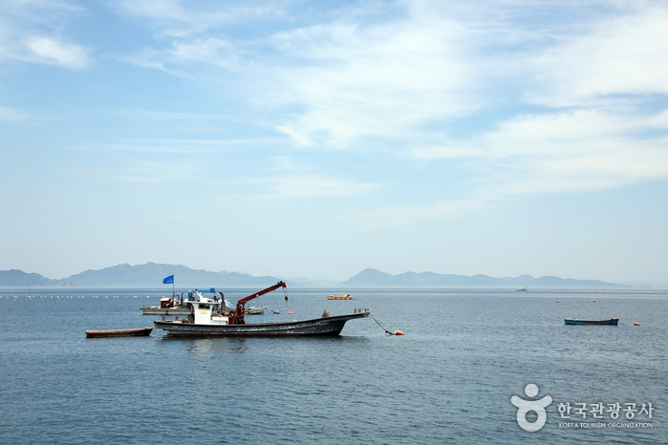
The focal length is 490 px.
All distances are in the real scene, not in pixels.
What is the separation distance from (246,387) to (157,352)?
23.1 meters

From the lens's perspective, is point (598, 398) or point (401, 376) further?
point (401, 376)

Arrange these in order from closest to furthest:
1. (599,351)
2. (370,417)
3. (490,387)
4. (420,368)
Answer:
(370,417) < (490,387) < (420,368) < (599,351)

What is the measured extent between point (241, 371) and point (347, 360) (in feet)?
39.9

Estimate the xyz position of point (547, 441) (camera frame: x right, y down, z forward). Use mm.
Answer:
(12427, 12789, 28734)

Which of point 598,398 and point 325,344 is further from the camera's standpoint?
point 325,344

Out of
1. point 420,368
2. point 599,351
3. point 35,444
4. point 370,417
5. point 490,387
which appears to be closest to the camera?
point 35,444

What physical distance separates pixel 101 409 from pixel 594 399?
36.3 metres

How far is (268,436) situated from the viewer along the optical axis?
29469 millimetres

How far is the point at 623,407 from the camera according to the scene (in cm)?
3488

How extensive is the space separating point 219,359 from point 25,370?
18891mm

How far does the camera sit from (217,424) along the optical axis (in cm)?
3186

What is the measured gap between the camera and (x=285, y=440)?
2880cm

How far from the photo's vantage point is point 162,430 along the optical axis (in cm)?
3059

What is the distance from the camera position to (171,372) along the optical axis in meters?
48.1

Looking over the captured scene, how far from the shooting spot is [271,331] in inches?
2842

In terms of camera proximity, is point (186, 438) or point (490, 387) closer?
point (186, 438)

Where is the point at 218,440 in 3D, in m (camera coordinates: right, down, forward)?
(-6.76, 12.77, 28.83)

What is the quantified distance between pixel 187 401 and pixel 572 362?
4002cm

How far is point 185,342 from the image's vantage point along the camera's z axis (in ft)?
229

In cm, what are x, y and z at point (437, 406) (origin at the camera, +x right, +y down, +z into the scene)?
(744, 1325, 3550)

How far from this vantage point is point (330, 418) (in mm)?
32688

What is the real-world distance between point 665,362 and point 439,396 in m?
31.4
